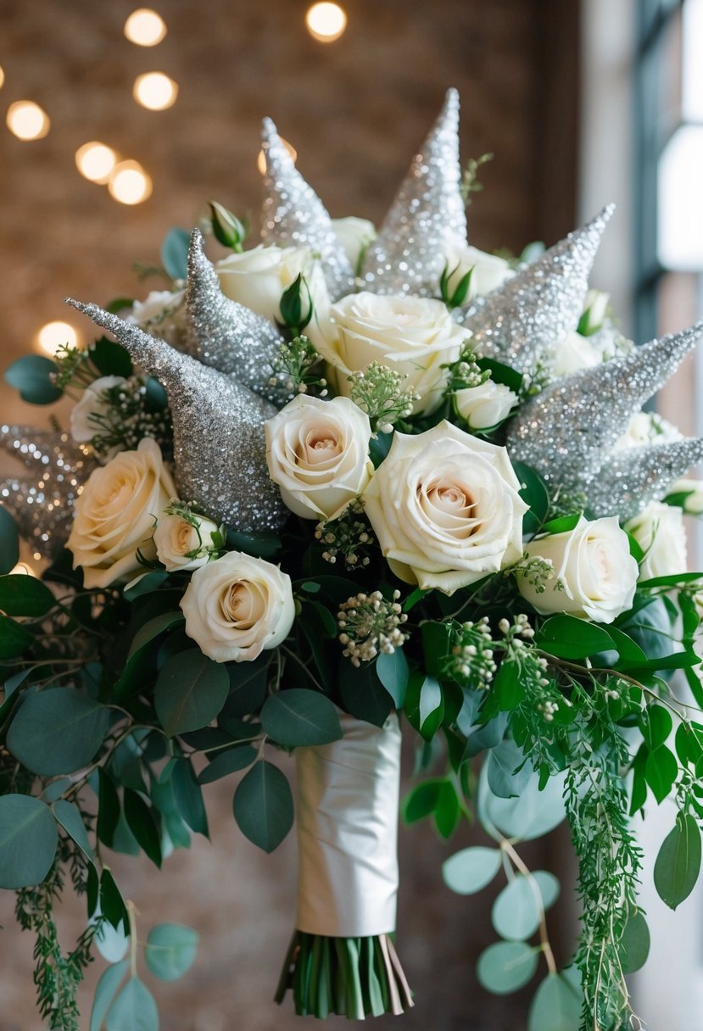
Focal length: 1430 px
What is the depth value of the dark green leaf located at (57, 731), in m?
~0.694 meters

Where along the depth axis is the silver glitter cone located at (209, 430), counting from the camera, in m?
~0.696 meters

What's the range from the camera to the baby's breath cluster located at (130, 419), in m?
~0.772 meters

